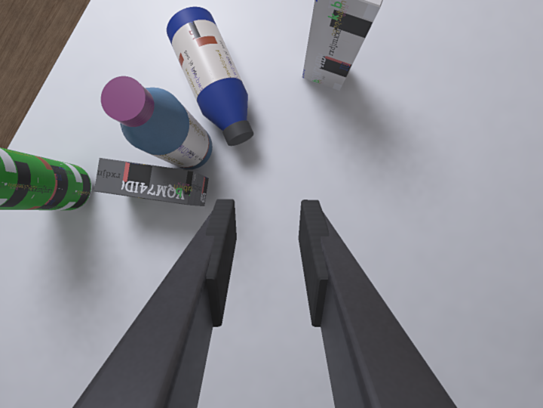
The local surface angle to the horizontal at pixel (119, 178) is 0°.
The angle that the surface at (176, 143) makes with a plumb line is 1°.
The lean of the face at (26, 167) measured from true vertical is 0°.
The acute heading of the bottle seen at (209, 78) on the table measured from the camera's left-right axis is 66°.
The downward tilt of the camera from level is 88°.
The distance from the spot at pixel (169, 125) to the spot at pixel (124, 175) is 3 inches.
